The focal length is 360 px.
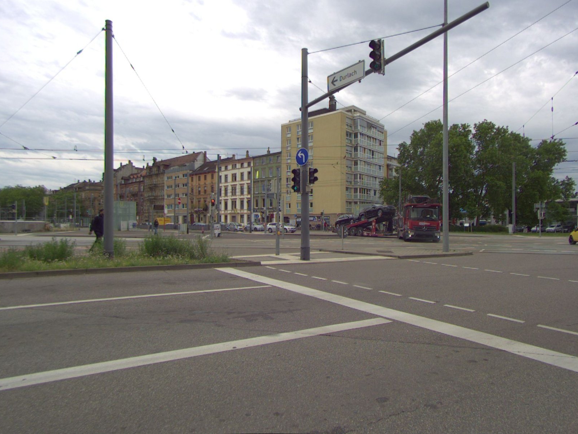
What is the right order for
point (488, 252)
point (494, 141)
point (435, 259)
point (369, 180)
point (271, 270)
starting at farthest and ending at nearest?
point (369, 180) → point (494, 141) → point (488, 252) → point (435, 259) → point (271, 270)

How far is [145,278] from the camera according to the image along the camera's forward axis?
25.4ft

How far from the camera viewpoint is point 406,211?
2946 centimetres

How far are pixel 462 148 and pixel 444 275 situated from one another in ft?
200

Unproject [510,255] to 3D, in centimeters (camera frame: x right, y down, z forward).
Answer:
(912, 153, 1518)

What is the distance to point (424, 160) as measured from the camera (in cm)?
6637

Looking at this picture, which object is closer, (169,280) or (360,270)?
(169,280)

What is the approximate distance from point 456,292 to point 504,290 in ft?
4.20

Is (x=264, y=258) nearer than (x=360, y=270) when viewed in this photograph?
No

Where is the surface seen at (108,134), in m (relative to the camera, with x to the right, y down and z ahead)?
(-5.50, -2.42, 10.59)

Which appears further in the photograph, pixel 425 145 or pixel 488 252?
pixel 425 145

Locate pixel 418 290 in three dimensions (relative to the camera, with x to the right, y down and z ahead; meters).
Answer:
(2.70, 1.47, 7.57)

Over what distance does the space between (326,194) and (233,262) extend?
62602mm

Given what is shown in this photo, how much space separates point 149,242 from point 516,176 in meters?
67.7

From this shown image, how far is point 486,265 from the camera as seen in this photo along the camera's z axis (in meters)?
11.9

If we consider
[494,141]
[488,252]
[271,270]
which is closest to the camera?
[271,270]

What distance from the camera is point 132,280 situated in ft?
24.9

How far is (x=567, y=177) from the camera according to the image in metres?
69.0

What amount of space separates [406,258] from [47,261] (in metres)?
11.7

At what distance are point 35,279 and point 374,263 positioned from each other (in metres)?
9.27

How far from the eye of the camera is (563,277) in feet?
32.7

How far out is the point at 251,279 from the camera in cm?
822

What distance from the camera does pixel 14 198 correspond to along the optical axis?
36.0 metres
